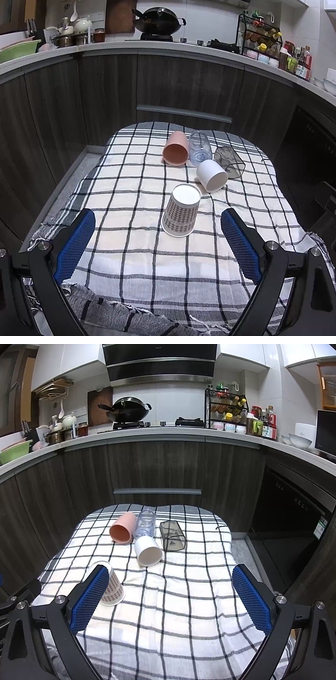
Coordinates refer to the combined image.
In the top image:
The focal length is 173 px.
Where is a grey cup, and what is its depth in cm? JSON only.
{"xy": [228, 162], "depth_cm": 48.1}
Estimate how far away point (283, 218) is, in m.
0.355
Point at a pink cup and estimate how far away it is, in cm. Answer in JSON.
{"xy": [175, 152], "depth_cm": 49.8}
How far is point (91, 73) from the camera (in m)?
0.890
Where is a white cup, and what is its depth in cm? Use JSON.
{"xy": [211, 175], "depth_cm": 39.3}
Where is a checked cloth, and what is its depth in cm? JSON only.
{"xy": [132, 253], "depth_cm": 28.7}
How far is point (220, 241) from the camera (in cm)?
31.6
